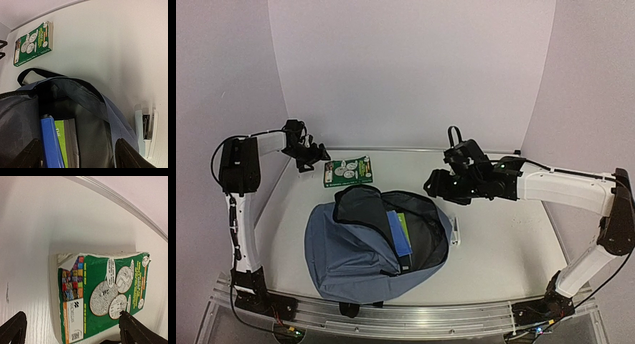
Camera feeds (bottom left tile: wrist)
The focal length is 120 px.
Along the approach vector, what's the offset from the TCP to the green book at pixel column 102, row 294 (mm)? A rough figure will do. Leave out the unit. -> 60
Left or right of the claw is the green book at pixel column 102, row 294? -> right
